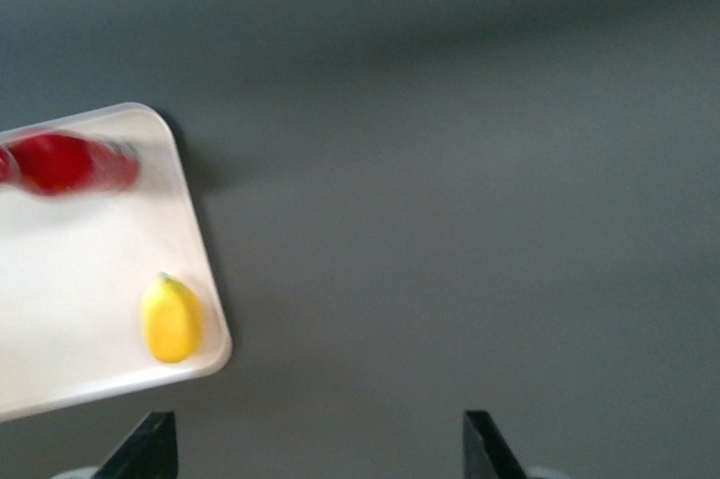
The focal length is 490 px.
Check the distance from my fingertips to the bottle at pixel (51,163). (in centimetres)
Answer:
28.1
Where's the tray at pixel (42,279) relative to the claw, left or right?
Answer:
left
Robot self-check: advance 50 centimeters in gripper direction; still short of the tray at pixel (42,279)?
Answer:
no
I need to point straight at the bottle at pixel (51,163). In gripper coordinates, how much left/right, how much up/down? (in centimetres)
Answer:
left: 19.1, then up: 9.1
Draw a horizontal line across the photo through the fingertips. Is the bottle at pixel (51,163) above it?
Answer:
yes
